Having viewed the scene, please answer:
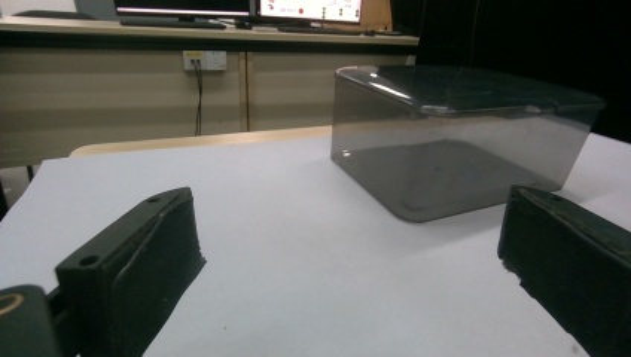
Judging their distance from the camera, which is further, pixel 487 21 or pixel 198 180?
pixel 487 21

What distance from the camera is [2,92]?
111.2cm

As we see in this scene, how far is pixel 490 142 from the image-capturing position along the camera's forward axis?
26.6 cm

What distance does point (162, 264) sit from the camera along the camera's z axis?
0.238ft

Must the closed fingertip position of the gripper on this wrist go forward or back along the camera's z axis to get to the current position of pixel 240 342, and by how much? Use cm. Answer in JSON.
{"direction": "forward", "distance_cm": 5.9}

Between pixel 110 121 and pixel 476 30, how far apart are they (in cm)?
154.3

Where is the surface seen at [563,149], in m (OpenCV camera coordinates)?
(0.244, -0.029, 0.316)

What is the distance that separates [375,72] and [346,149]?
0.09m

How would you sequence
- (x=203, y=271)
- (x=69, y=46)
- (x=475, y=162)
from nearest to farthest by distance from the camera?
(x=203, y=271), (x=475, y=162), (x=69, y=46)

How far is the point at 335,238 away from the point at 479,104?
152 millimetres

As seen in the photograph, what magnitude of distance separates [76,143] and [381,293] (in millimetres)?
1475

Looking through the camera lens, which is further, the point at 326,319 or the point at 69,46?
the point at 69,46

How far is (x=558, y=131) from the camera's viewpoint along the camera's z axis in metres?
0.30

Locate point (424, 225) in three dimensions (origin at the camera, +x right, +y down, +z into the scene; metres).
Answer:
(0.094, 0.040, 0.278)

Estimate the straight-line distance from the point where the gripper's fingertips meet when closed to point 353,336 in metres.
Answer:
0.10

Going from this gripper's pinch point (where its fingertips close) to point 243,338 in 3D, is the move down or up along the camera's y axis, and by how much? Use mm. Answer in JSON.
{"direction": "down", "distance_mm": 79}

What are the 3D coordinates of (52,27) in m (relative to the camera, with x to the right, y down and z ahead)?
(-0.867, -0.499, 1.057)

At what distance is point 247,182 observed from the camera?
0.33m

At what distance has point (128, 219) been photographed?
0.232ft

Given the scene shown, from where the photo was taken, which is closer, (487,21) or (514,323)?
(514,323)

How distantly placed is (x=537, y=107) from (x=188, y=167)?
339 mm

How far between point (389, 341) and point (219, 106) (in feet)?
4.64

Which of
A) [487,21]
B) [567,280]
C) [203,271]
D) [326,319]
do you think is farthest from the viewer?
[487,21]

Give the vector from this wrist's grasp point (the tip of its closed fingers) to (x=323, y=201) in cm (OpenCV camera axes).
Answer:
(-0.2, 1.4, 19.1)

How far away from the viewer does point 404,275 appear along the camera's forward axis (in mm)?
224

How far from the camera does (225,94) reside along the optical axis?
1.44m

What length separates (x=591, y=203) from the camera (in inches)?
13.20
